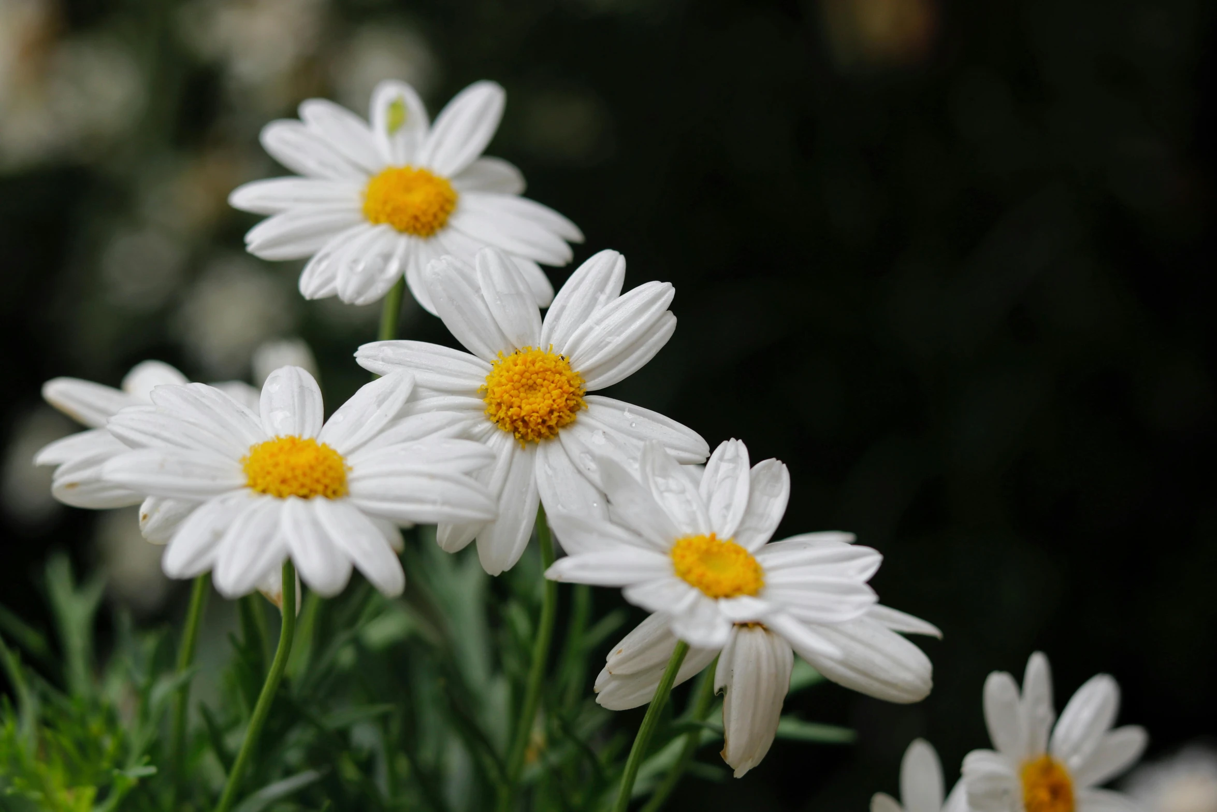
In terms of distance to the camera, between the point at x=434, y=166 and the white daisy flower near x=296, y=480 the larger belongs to the point at x=434, y=166.
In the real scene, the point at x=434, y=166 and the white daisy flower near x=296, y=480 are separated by 3 inches, point to point.
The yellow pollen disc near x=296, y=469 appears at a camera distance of 7 inches.
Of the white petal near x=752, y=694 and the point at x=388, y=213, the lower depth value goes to the white petal near x=752, y=694.
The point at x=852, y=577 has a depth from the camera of 7 inches.
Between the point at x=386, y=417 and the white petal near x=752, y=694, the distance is 2 inches.
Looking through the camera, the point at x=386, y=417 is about 7 inches away.
